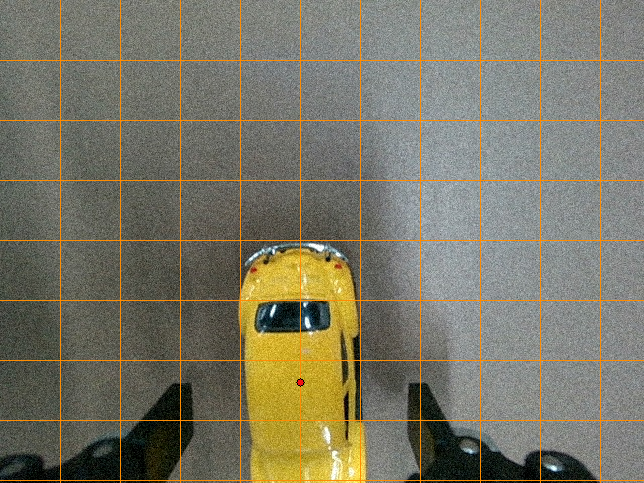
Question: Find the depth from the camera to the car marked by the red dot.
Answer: 5.1 inches or so.

